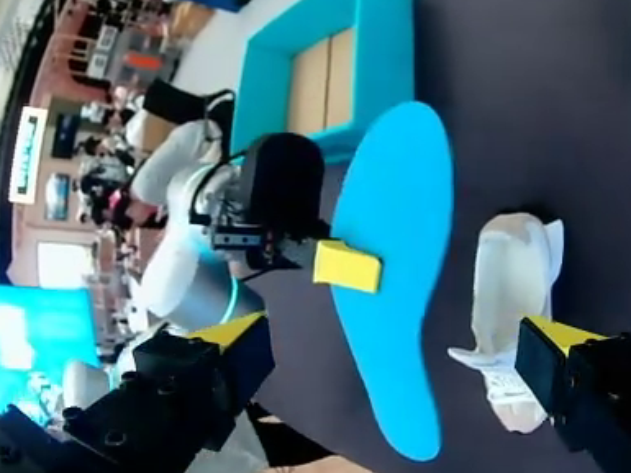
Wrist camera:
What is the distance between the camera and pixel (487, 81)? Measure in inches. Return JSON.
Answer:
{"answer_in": 16.0}
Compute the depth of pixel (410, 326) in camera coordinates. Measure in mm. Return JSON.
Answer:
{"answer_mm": 186}
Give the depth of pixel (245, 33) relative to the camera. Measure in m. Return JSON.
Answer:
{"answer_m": 2.886}
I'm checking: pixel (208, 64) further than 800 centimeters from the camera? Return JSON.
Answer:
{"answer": false}
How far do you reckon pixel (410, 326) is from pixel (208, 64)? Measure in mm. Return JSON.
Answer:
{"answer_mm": 4160}
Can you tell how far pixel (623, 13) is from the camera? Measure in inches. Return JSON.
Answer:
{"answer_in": 9.1}
